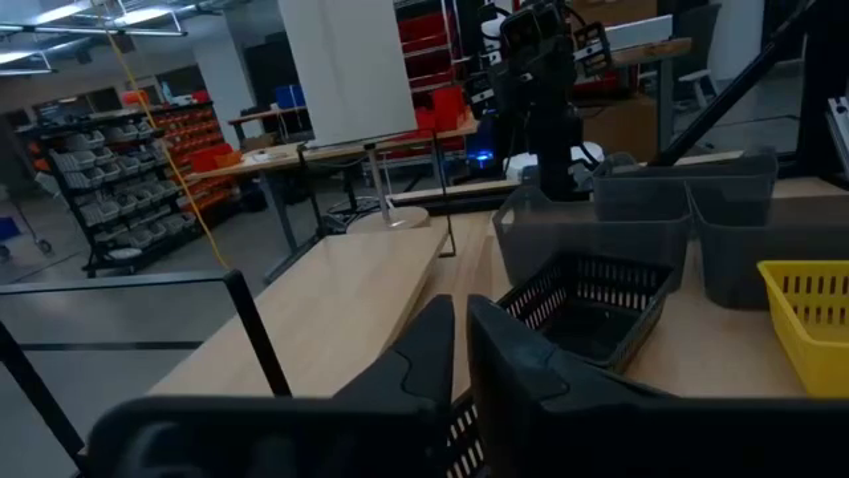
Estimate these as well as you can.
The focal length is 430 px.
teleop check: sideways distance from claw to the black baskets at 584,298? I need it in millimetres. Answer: right 152
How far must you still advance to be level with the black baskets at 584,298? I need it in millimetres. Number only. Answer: 306
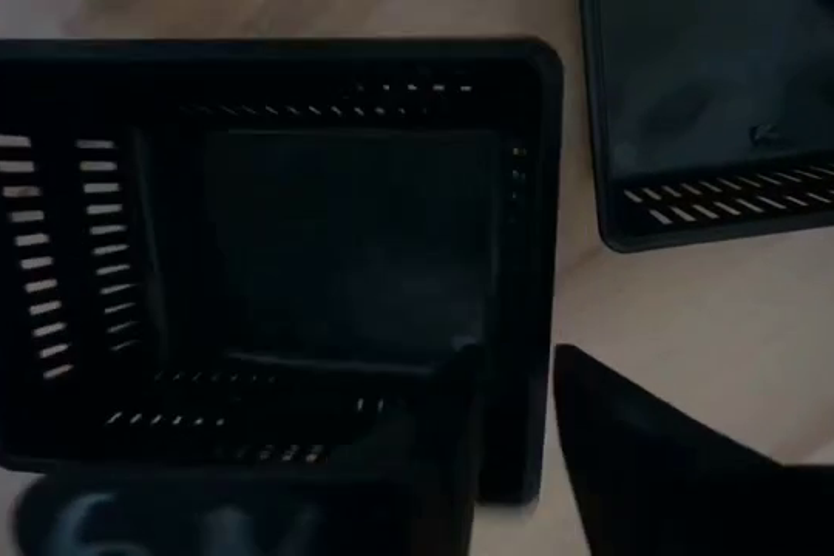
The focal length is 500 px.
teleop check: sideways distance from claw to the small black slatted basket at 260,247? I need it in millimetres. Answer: left 89
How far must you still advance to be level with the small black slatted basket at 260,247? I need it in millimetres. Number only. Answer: 76
